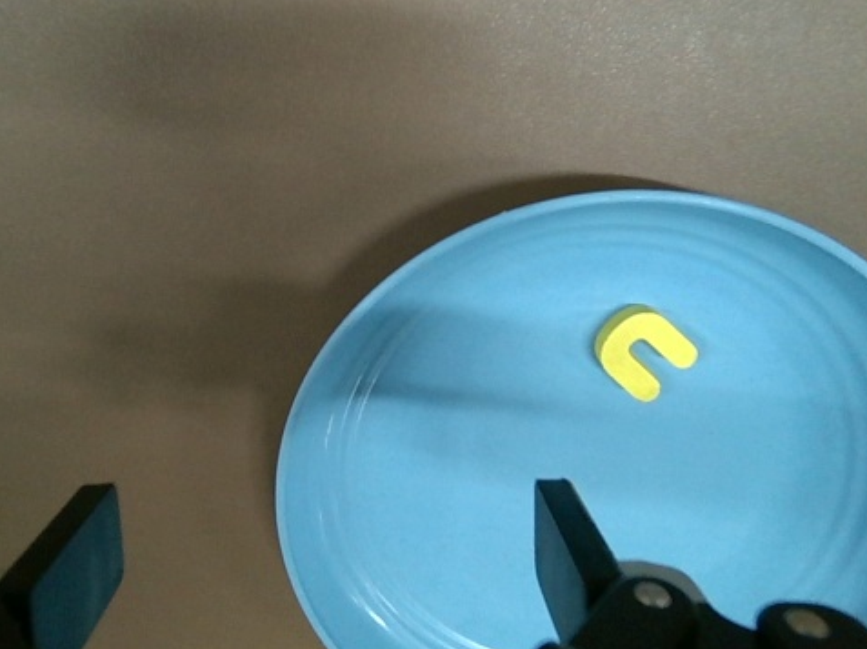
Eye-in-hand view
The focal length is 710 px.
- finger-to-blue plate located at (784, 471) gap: 14.9 cm
